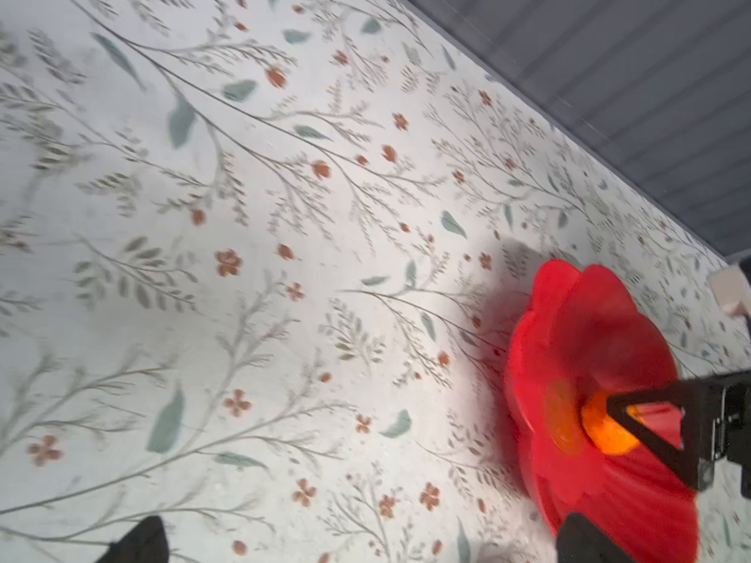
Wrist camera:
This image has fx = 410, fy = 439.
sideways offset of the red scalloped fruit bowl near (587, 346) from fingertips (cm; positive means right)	+22.9
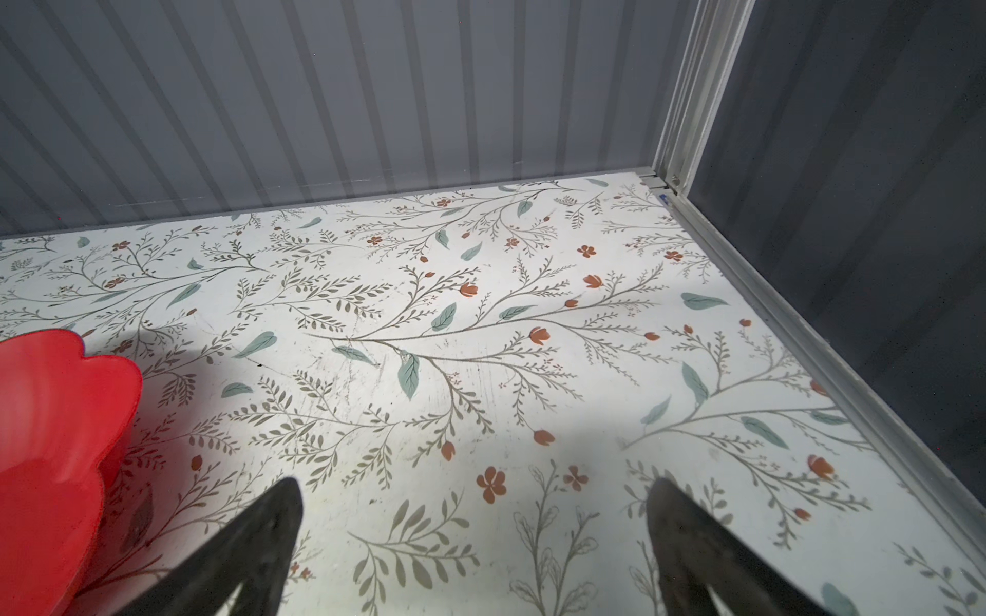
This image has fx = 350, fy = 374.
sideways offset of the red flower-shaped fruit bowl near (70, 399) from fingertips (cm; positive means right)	-25.0
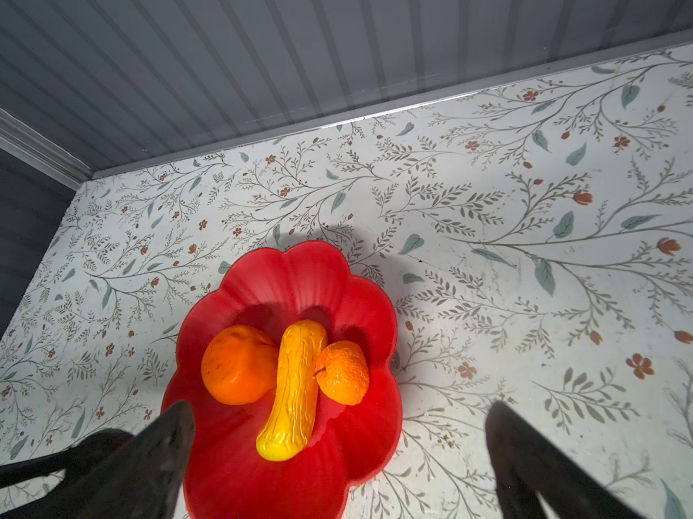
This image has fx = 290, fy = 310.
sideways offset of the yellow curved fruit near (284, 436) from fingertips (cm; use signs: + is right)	-4.7
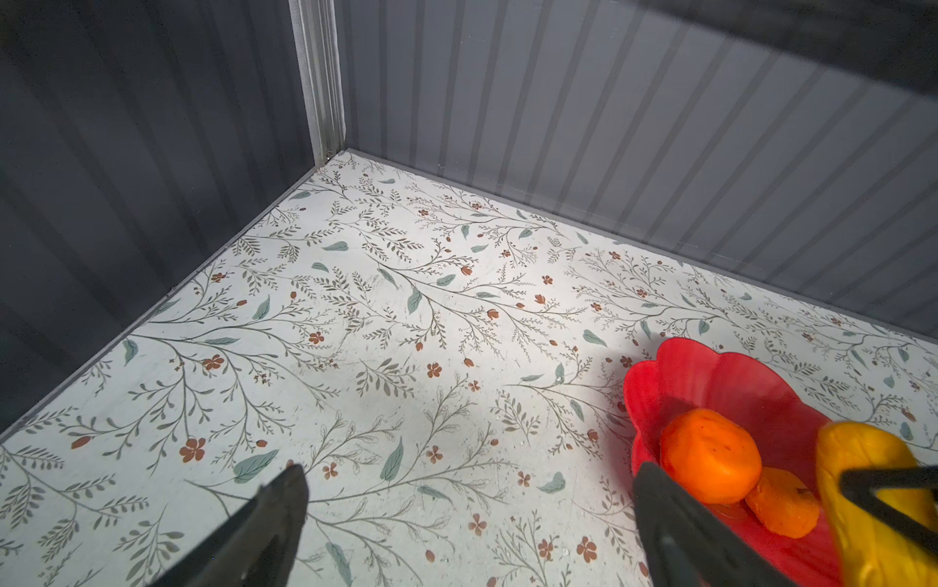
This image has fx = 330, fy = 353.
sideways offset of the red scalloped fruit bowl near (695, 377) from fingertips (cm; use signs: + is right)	+25.7
